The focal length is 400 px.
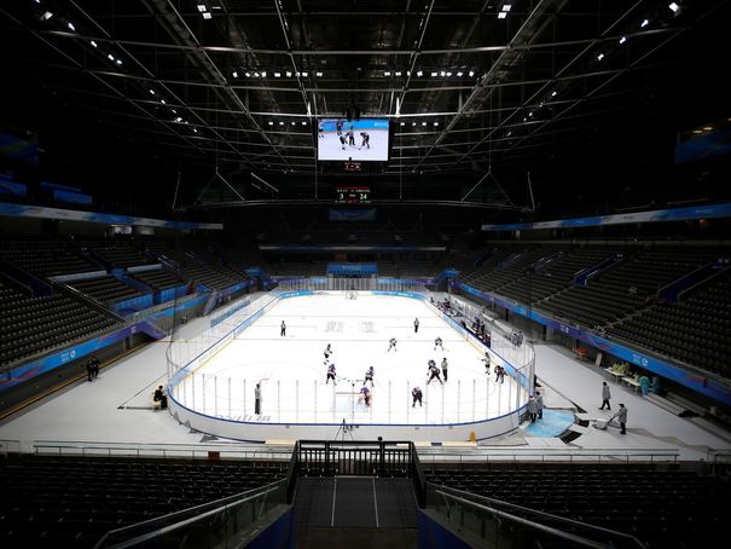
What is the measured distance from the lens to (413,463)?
24.6 ft

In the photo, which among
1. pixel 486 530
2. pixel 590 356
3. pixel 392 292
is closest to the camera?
pixel 486 530

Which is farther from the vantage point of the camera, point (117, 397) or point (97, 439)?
point (117, 397)

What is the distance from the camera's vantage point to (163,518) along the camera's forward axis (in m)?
3.91

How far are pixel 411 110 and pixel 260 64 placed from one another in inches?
402

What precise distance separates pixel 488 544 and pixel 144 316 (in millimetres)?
22575

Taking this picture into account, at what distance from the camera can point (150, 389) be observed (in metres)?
15.9

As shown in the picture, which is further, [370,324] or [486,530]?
[370,324]

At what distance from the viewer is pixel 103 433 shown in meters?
12.1

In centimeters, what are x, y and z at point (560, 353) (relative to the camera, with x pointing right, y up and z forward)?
(1088, -444, 2273)

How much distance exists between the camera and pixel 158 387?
51.2ft

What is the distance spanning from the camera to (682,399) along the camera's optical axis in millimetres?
15608

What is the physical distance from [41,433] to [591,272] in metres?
29.6

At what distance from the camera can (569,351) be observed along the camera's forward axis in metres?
23.3

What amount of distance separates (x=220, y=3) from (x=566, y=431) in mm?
16921

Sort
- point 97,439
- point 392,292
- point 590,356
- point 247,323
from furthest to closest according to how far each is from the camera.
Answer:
1. point 392,292
2. point 247,323
3. point 590,356
4. point 97,439

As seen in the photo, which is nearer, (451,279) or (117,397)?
(117,397)

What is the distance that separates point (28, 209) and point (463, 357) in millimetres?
24062

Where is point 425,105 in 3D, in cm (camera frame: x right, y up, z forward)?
(345, 965, 2304)

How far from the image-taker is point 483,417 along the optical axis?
43.9 feet

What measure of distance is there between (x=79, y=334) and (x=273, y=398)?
9.62m

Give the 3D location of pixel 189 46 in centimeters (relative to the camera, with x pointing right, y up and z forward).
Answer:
(-541, 697, 1210)

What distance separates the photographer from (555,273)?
30.6m
